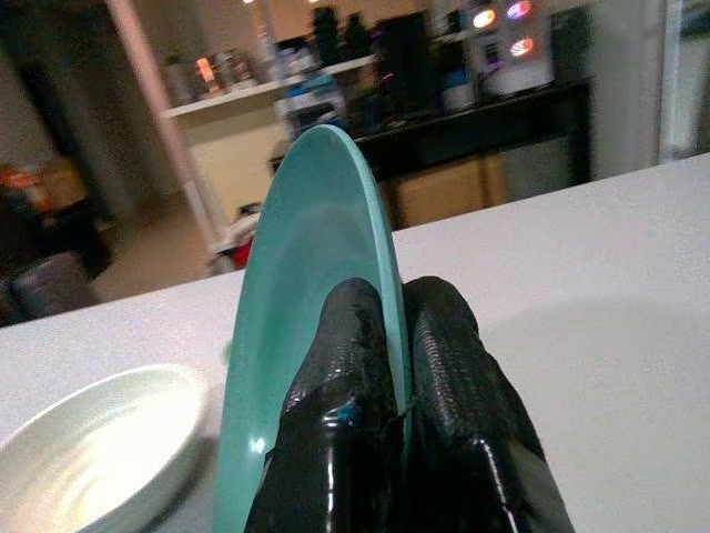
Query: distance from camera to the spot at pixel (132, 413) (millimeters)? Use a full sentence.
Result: The spot at pixel (132, 413) lies at roughly 367 mm from the camera.
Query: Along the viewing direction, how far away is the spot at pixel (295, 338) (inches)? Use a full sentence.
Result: From the viewpoint of this photo, the spot at pixel (295, 338) is 8.6 in away.
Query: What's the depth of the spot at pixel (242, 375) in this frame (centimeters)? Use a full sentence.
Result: Relative to the camera, the spot at pixel (242, 375) sits at a depth of 23.6 cm.
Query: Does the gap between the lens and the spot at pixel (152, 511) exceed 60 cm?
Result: No.
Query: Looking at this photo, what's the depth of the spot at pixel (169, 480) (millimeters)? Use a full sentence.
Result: From the viewpoint of this photo, the spot at pixel (169, 480) is 288 mm away.
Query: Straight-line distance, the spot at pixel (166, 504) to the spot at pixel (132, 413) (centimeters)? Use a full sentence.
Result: The spot at pixel (132, 413) lies at a distance from the spot at pixel (166, 504) of about 9.1 cm.
